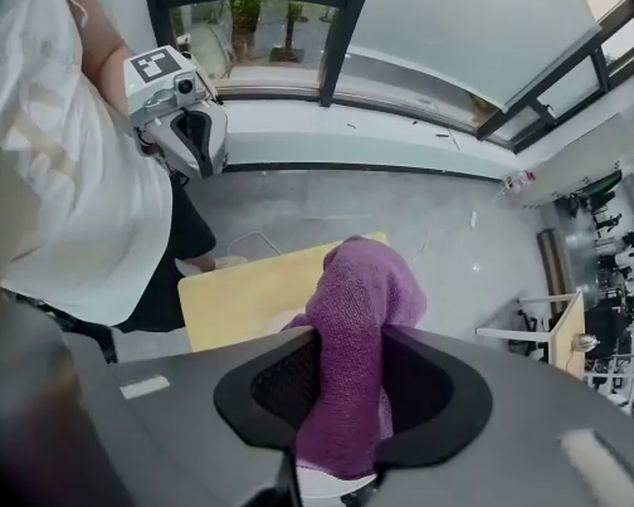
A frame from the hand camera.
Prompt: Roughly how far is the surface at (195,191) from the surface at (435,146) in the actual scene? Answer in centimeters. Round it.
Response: About 186 cm, straight-line.

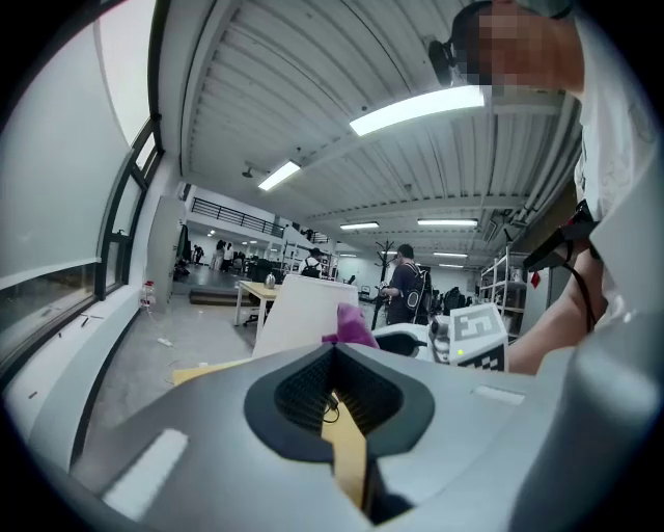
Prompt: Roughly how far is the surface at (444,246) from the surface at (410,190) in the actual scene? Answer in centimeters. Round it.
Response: About 307 cm, straight-line.

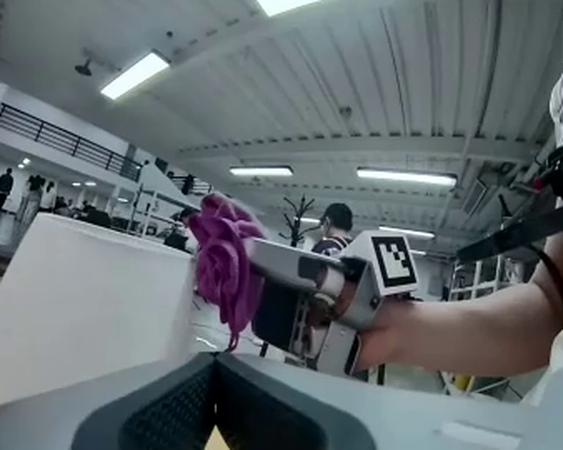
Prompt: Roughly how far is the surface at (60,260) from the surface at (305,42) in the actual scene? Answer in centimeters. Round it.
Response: About 238 cm, straight-line.

